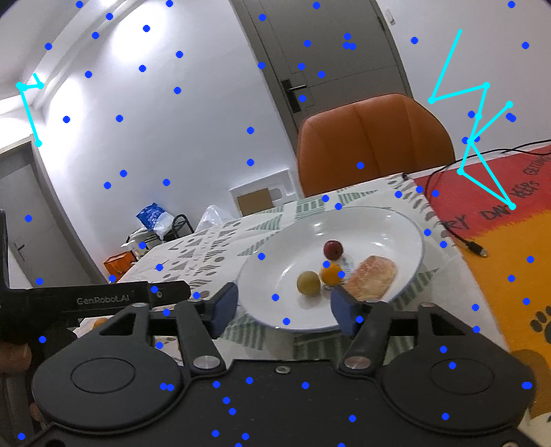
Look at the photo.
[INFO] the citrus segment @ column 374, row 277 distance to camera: 23.6 cm
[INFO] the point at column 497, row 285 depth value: 17.6 cm
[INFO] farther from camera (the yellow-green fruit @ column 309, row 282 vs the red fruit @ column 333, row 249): the red fruit
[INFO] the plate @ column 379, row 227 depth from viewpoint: 30.0 cm
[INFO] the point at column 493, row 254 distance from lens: 21.1 cm
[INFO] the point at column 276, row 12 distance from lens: 124.3 cm
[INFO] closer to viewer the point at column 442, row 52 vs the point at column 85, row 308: the point at column 85, row 308
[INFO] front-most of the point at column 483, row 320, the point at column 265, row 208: the point at column 483, row 320
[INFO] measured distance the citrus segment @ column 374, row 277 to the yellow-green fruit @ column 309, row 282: 6.6 cm
